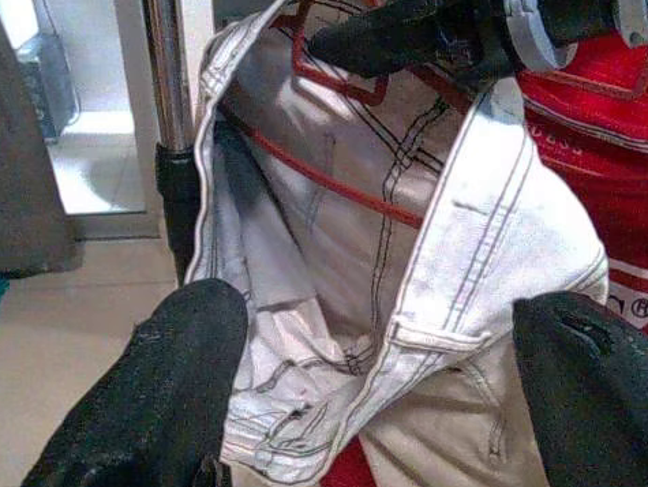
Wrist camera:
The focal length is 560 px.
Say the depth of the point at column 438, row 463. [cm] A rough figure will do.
approximately 42 cm
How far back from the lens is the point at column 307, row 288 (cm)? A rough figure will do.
approximately 46 cm
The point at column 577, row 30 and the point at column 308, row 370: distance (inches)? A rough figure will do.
approximately 12 in
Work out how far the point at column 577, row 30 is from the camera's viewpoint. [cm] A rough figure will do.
approximately 22 cm
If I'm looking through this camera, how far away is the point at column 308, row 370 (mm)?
approximately 444 mm
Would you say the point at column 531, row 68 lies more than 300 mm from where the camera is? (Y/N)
N
